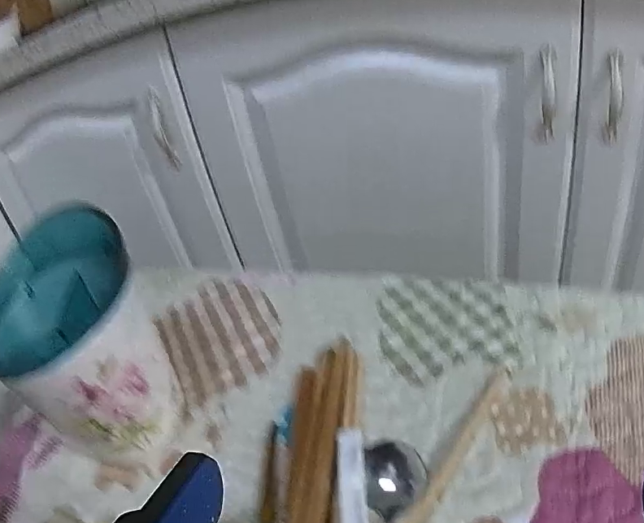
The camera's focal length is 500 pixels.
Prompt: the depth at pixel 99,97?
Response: Somewhere near 57.8 centimetres.

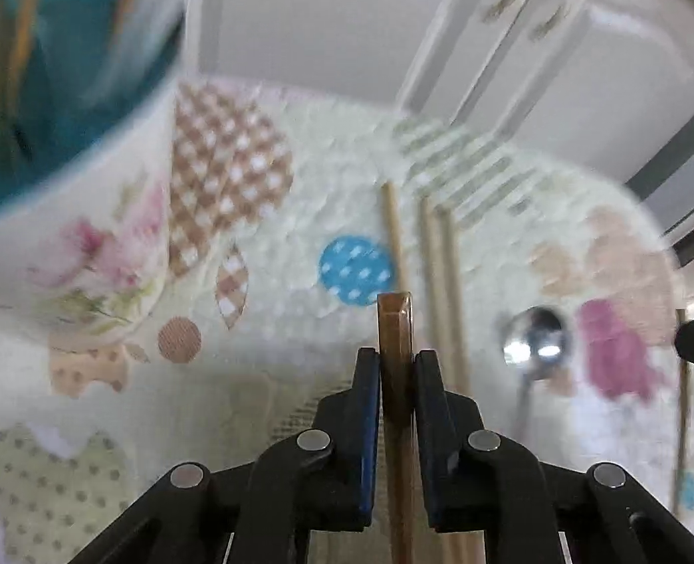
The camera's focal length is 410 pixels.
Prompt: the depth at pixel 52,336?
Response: Somewhere near 13.3 centimetres.

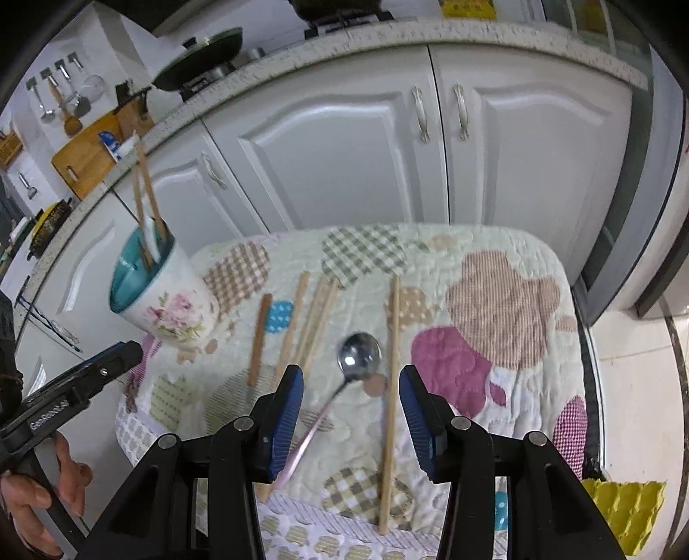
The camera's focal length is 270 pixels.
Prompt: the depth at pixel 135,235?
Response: Somewhere near 25.5 centimetres.

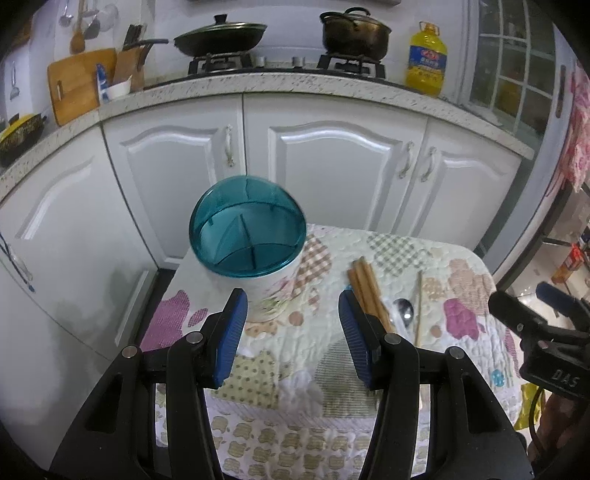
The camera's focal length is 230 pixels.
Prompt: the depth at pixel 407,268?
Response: Somewhere near 34.1 centimetres.

